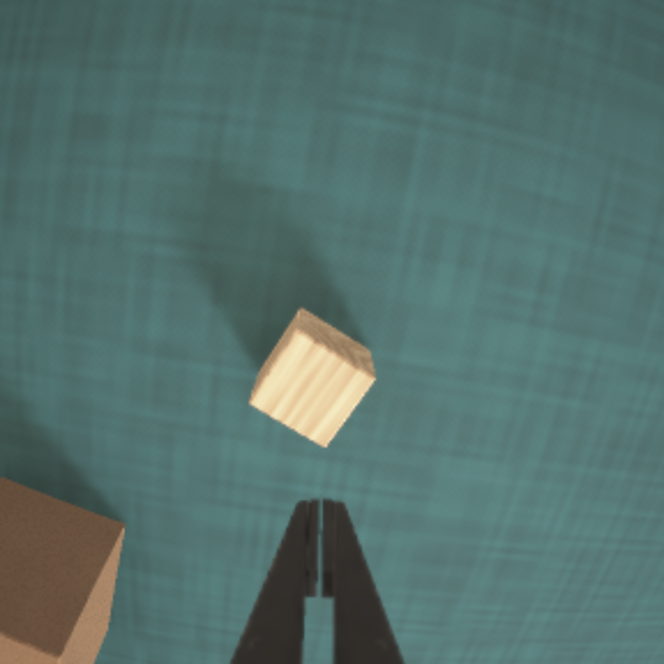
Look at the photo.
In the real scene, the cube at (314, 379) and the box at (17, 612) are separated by 4.9 inches, point to point.
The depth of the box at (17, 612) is 5.9 inches.
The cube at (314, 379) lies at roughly 6.5 inches from the camera.
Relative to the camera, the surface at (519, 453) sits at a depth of 8.0 inches.
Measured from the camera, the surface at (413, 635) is 9.1 inches away.
